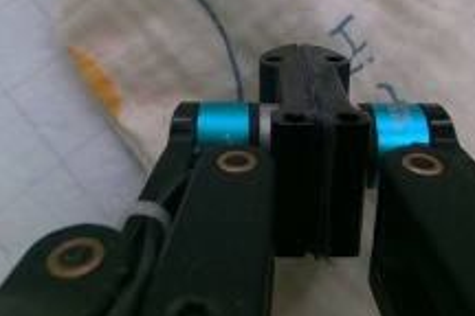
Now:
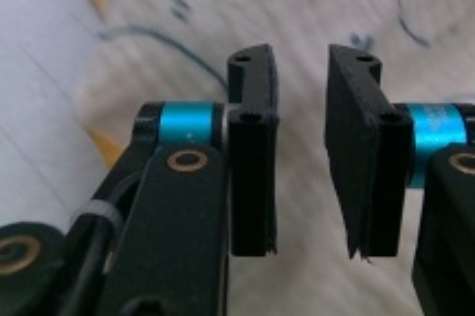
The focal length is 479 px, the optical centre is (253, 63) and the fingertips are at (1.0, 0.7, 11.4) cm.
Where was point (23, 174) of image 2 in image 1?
[24, 139]
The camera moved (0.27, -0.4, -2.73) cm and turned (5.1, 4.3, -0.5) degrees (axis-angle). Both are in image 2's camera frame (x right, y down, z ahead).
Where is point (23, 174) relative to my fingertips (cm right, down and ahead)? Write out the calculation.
In image 1: (24, 139)
Lens distortion: small
With the camera's turn undone = (24, 139) rotated by (-5.1, -4.3, 0.5) degrees = (-28, 185)
Disparity in x = -28 − 23 = -51 px
Pixels from centre = -28 − 253 = -281 px
Depth = (focal length × move right − pixels from centre × move ahead) ÷ disparity = (479 × 0.27 − (-281) × (-2.73)) ÷ (-51) = (129.33 − 767.13) ÷ (-51) = -637.8 ÷ (-51) = 12.5 cm
Right of the camera = (x − centre x) × depth ÷ focal length = (23 − 253) × 12.5 ÷ 479 = -6.0 cm
Down from the camera = (y − centre y) × depth ÷ focal length = (174 − 63) × 12.5 ÷ 479 = 2.9 cm
From the fingertips = (right, down, depth) − fingertips = (-6.0, 2.9, 12.5) − (1.0, 0.7, 11.4) = (-7.0, 2.2, 1.1) cm
Would the fingertips close on that exact spot? no
